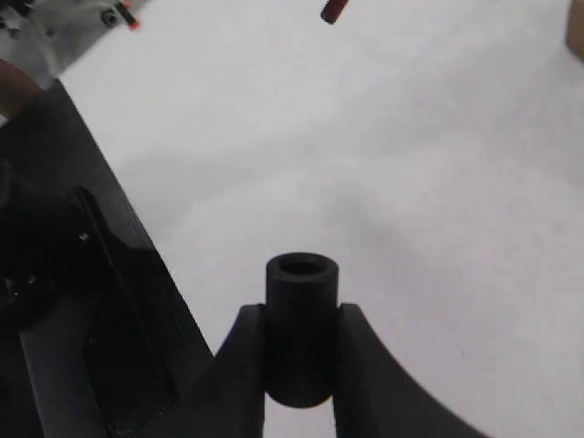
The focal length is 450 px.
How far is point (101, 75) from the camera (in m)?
0.621
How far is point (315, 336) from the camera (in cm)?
10.3
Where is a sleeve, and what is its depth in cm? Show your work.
Pixel: (303, 328)
Opposite edges: (302, 252), (302, 408)
Apparent size = 408 - 252 = 156 px
Actual size ~ 3.8 cm
Depth = focal length * actual size / apparent size = 450 * 3.8 / 156 = 11.0 cm
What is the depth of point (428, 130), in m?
0.413
